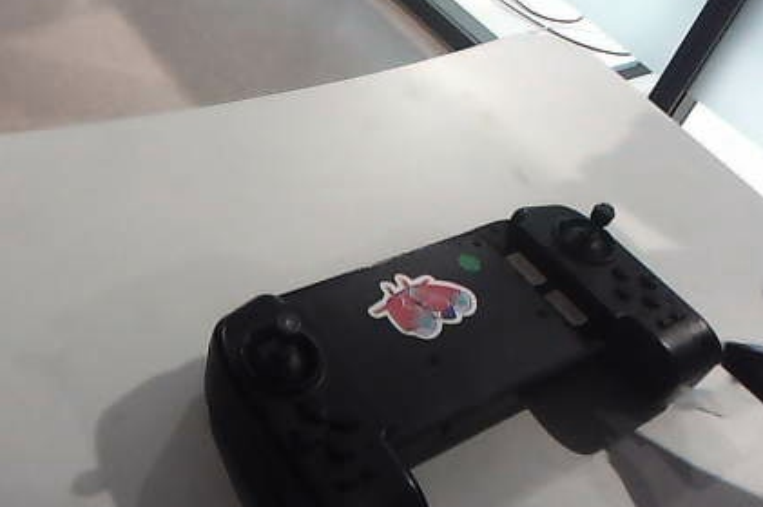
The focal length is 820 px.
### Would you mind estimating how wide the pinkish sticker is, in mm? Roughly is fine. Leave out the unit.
36

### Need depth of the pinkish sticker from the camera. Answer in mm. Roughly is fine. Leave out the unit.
347

